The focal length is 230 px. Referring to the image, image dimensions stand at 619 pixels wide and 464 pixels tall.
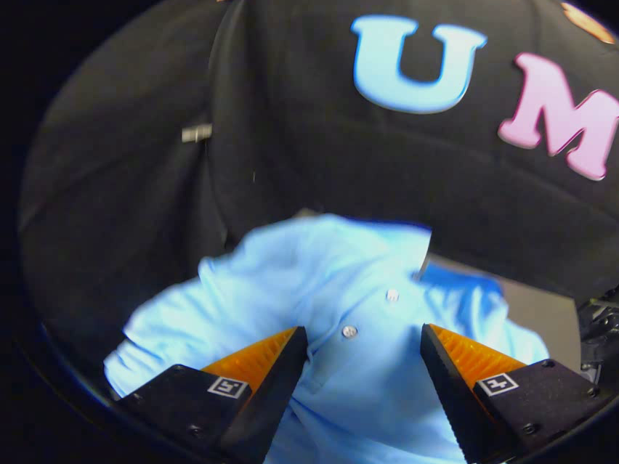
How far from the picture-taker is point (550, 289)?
478 millimetres

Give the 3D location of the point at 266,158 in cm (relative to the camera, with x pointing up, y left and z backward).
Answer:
(30.3, 16.8, -81.8)

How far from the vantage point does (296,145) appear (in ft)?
2.362

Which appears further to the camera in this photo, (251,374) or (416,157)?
(416,157)

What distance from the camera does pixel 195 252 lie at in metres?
0.860

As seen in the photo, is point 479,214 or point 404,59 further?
point 479,214

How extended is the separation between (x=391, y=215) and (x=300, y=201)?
33.8 cm

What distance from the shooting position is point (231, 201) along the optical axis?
939 millimetres

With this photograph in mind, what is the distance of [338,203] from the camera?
2.538 feet

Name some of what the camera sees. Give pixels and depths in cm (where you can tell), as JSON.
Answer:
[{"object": "black cloth wall", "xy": [404, 162], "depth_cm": 57.2}, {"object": "light blue polo shirt", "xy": [331, 300]}]

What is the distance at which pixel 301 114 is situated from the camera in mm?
642

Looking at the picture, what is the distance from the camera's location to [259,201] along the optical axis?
91.8cm

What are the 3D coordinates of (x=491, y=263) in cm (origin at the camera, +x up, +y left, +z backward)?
(-13.0, -58.0, -58.6)

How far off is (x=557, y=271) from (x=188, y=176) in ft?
4.482

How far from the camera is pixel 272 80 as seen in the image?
2.002 ft

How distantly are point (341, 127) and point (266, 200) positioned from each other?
447 millimetres

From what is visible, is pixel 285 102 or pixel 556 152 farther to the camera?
pixel 285 102

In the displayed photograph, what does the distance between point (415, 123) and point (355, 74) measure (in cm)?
23.0
